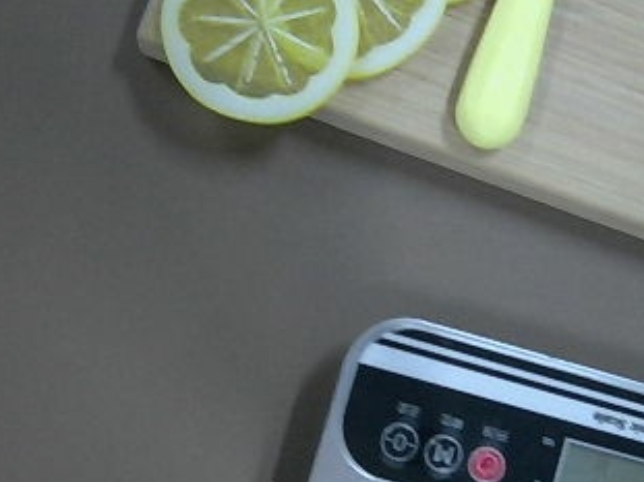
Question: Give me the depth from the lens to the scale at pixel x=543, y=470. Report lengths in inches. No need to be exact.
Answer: 12 inches

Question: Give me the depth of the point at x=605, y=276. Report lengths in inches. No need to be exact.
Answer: 13 inches

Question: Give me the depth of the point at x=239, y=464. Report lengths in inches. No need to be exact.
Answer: 13 inches

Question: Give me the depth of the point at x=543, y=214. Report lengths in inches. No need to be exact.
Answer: 13 inches

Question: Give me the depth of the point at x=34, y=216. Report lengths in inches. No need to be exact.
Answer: 13 inches

